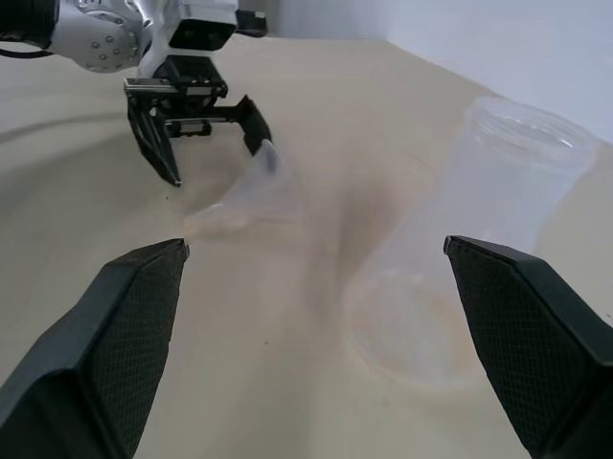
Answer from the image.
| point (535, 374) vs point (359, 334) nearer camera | Point (535, 374) |
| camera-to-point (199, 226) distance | 26 cm |
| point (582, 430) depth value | 6 cm |
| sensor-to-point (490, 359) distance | 8 cm |
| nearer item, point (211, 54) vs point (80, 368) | Point (80, 368) |
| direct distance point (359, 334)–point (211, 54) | 24 cm |
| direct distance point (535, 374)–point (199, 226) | 23 cm |
